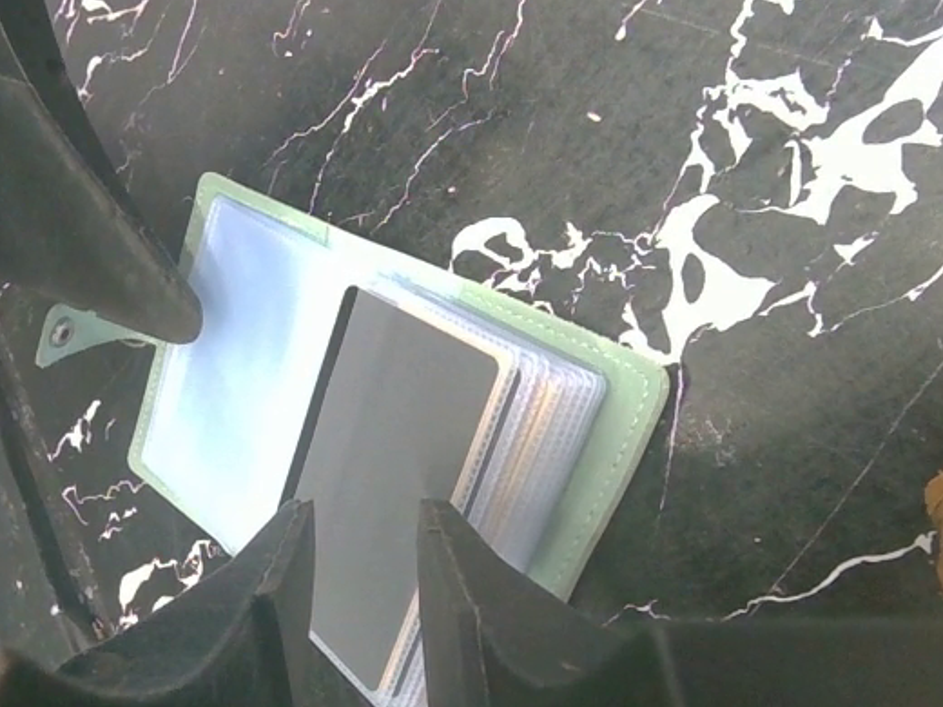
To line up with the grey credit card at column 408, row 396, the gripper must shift right.
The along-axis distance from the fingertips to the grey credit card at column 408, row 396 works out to 0.037 m.
